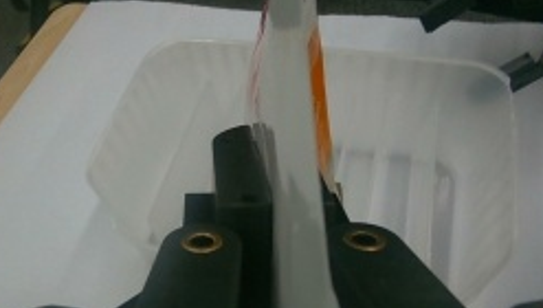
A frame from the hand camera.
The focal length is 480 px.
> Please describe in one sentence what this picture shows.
A black gripper holds a thin, pale item with an orange side above a translucent plastic container resting on a white surface.
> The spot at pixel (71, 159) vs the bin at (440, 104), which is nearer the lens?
the bin at (440, 104)
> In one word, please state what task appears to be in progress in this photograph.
Transferring
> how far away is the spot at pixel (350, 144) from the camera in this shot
38.6 cm
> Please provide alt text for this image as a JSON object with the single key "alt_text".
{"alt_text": "Close-up view of a black gripper holding a pale and orange item over a translucent plastic container on a white surface."}
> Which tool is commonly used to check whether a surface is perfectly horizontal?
A spirit level
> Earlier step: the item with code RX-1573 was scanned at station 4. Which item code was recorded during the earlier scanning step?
The recorded item code was RX-1573.
